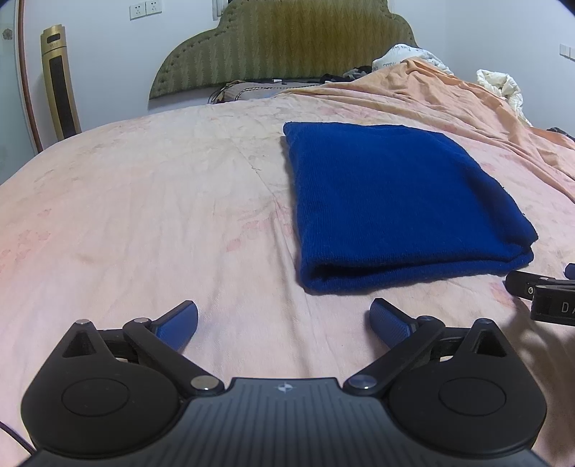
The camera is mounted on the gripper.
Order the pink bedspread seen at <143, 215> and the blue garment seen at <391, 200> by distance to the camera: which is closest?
The blue garment
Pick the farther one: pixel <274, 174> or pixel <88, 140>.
Pixel <88, 140>
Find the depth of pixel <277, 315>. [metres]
Roughly 0.145 m
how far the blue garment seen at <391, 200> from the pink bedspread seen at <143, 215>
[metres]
Roughly 0.215 m
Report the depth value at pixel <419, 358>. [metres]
Roughly 0.071 m
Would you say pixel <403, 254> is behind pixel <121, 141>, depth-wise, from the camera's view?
No
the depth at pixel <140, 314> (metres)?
Roughly 0.142 m
